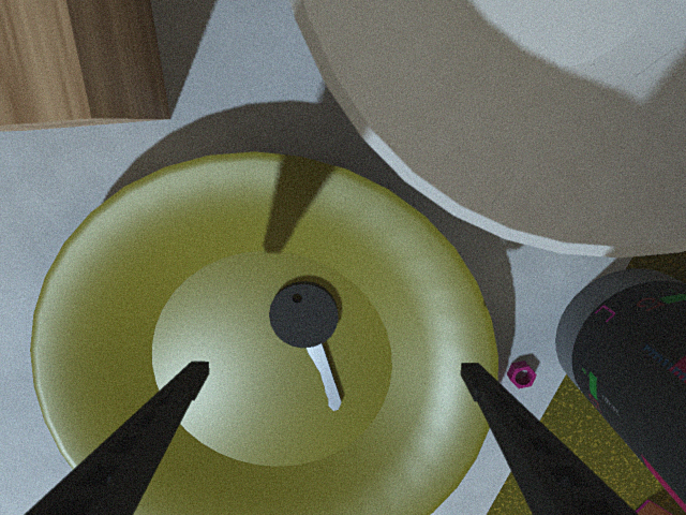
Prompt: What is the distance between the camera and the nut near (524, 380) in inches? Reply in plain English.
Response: Depth: 7.7 inches.

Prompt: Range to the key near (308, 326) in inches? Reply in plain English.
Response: Around 7.2 inches.

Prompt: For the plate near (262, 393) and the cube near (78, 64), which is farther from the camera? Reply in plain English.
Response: The plate is further.

